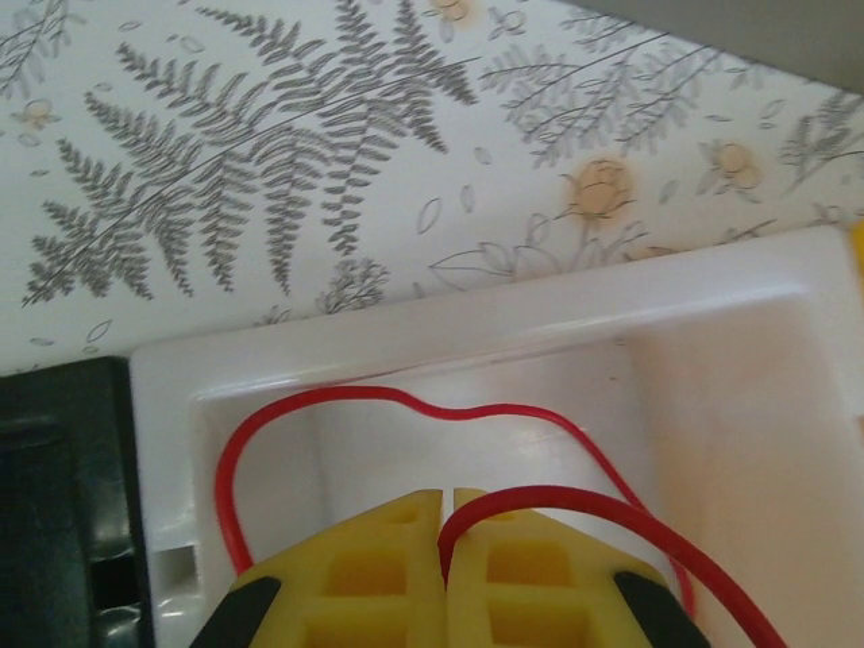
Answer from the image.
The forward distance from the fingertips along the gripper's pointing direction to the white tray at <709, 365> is 3.5 cm.
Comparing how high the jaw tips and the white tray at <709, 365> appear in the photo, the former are lower.
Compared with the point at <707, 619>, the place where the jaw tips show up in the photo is higher.
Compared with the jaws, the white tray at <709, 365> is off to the right.
